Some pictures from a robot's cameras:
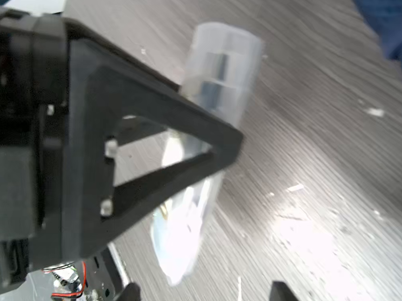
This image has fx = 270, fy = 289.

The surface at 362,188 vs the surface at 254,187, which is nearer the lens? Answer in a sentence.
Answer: The closer one is the surface at 362,188.
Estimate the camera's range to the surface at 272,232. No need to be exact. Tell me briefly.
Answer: 173 mm.
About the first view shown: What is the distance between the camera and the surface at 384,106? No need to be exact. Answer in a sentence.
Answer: It's roughly 129 mm from the lens.
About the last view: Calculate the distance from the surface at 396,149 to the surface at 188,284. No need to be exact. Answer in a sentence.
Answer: That's roughly 180 mm.
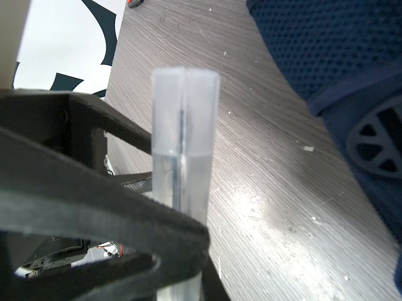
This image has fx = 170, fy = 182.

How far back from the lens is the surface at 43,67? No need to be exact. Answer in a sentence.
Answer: That's 348 mm.
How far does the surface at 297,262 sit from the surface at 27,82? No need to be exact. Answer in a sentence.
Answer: They're about 569 mm apart.
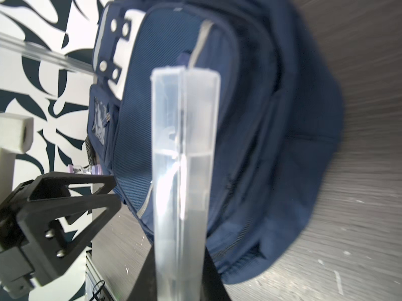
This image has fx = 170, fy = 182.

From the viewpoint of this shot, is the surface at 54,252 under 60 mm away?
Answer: nope
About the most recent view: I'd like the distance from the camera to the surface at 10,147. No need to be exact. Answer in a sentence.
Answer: I'd estimate 118 mm.
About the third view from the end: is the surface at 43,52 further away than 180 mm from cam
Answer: nope
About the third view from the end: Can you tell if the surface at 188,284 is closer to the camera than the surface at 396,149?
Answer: nope
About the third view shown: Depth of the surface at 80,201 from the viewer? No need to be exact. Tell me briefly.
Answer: 138 mm.
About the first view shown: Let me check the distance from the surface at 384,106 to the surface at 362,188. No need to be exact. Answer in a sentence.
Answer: It comes to 40 mm.
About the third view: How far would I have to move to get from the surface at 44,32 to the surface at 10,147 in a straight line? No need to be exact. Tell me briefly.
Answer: About 618 mm apart.
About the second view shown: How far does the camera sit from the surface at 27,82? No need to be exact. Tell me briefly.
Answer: Around 344 mm.
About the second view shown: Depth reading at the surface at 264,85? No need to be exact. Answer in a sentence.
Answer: That's 156 mm.
